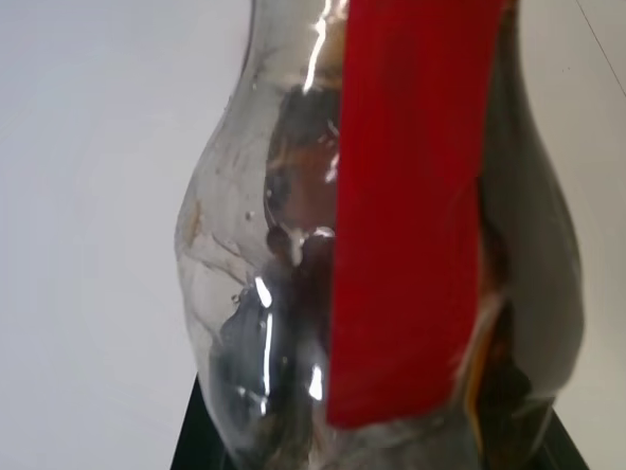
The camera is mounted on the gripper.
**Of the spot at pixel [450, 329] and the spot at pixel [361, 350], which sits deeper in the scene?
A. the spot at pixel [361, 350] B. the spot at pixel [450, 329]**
B.

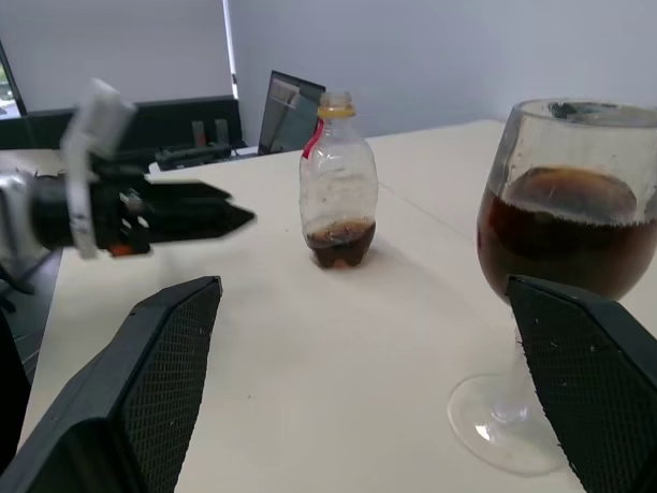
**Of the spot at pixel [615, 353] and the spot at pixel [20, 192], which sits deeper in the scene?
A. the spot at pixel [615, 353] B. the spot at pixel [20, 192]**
B.

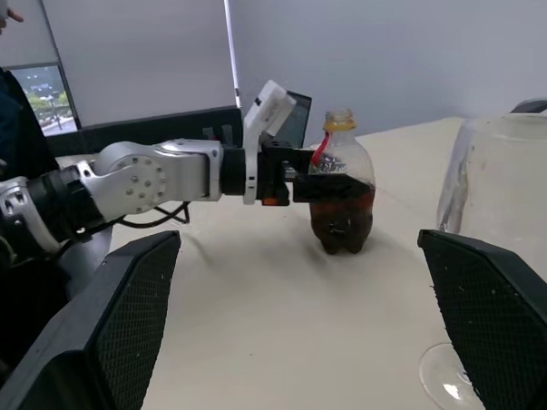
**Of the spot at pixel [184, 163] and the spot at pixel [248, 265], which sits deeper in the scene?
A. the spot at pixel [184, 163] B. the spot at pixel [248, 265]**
B.

